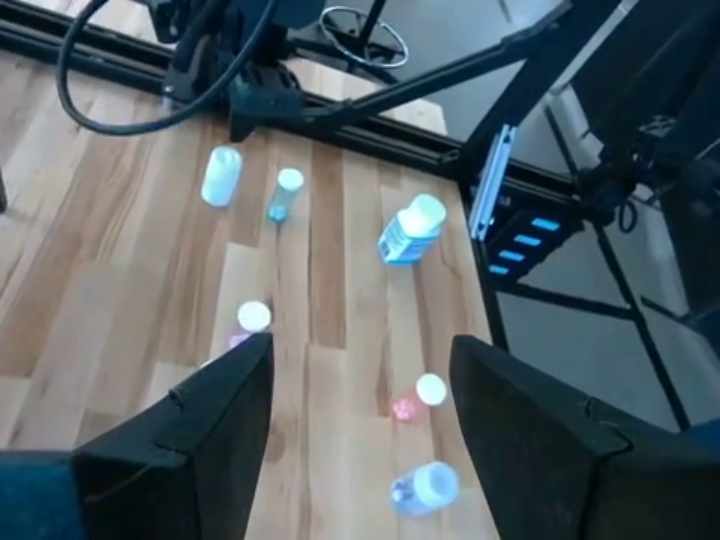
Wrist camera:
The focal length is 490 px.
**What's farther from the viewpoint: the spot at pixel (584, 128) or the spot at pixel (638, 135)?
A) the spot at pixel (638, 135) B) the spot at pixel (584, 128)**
B)

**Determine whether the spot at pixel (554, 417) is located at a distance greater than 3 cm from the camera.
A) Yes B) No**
A)

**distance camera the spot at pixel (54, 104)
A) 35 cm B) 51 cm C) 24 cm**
B)

